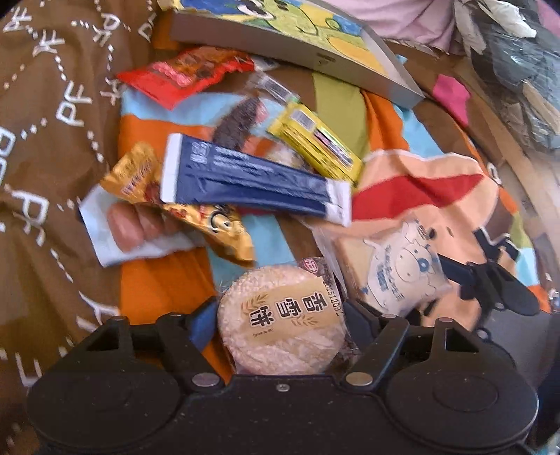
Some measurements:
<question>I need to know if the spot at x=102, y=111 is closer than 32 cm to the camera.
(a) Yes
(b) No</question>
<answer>(a)</answer>
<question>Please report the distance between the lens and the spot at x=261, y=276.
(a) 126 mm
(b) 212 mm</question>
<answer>(a)</answer>
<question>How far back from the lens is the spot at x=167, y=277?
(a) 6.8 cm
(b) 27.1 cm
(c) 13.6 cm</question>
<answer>(c)</answer>
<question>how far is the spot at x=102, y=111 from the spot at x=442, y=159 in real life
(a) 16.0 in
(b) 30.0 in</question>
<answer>(a)</answer>
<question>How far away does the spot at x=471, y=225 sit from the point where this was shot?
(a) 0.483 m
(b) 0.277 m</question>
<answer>(b)</answer>
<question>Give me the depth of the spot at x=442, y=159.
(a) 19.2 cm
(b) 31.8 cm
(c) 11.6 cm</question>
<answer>(b)</answer>
